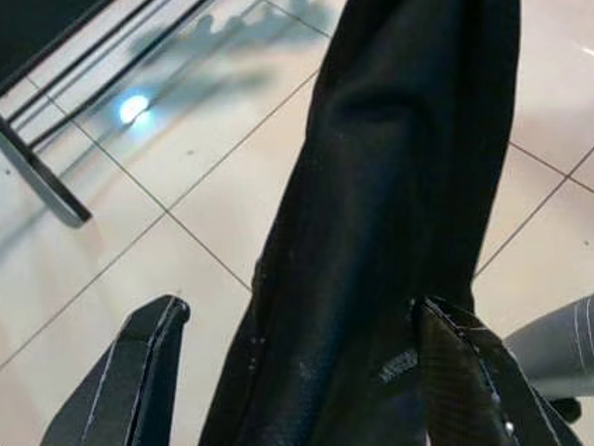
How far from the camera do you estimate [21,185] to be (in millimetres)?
1272

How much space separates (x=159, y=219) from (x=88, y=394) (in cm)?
116.0

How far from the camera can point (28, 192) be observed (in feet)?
4.132

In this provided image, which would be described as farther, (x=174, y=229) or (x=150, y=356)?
(x=174, y=229)

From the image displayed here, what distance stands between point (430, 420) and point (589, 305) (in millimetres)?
429

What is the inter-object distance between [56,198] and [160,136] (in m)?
0.276

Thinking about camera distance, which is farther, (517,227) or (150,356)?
(517,227)

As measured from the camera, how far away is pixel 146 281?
112.5 cm

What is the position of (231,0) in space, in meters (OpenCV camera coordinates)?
(-0.171, -0.575, 1.472)

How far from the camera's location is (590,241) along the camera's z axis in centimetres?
100.4

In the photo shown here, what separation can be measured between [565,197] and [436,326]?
105.0 centimetres

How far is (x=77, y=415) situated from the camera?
75 mm

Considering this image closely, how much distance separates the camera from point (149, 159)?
1306 millimetres

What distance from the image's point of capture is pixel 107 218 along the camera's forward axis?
1.213 m

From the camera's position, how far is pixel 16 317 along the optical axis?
1105mm

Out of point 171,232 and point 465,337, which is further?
point 171,232

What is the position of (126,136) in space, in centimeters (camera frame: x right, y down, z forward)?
(-41.0, -20.7, 134.5)

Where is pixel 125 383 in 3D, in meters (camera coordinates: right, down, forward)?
(-0.024, 0.022, 0.077)

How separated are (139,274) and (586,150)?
0.883m

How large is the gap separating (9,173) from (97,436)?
4.602ft

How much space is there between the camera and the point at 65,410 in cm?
8.0
